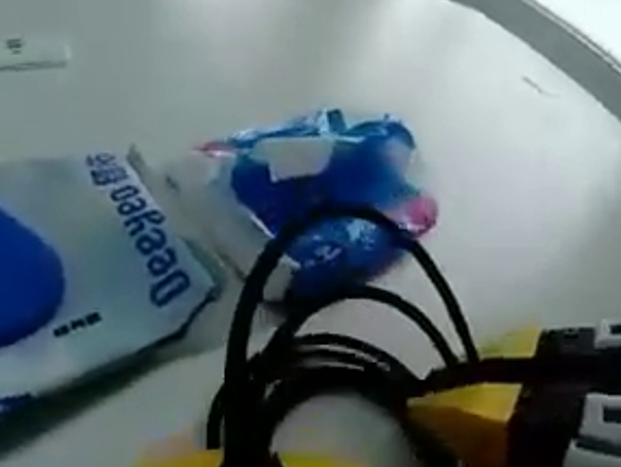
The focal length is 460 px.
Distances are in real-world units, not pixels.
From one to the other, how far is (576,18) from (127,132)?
2323mm

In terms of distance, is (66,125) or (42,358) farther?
(66,125)

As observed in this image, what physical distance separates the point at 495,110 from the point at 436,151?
0.211 m

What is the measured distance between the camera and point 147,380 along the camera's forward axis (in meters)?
0.156

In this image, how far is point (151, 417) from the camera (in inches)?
5.77

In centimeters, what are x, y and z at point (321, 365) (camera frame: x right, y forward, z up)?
(0.5, 18.3, -5.3)

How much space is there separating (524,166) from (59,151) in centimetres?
40.5

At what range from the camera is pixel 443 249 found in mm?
276

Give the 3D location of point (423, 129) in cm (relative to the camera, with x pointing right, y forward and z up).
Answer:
(10.0, 39.1, 9.0)

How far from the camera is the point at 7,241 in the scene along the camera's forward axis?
0.514ft

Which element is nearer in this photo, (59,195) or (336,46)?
(59,195)

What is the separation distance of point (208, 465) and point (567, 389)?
0.362 feet

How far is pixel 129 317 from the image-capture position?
0.524ft

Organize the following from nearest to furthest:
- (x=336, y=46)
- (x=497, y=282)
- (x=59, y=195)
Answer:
(x=59, y=195), (x=497, y=282), (x=336, y=46)

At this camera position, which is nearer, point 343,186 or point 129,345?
point 129,345

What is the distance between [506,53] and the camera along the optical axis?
85.7cm

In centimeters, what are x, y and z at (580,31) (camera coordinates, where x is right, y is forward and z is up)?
(131.9, 179.4, 95.8)

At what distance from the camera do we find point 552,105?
0.683 m

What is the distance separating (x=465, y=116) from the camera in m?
0.458

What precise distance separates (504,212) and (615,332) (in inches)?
8.01

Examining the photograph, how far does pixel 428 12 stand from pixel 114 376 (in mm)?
917

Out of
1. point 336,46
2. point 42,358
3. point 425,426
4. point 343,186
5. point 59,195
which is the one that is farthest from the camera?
point 336,46

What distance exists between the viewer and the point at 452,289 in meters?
0.252
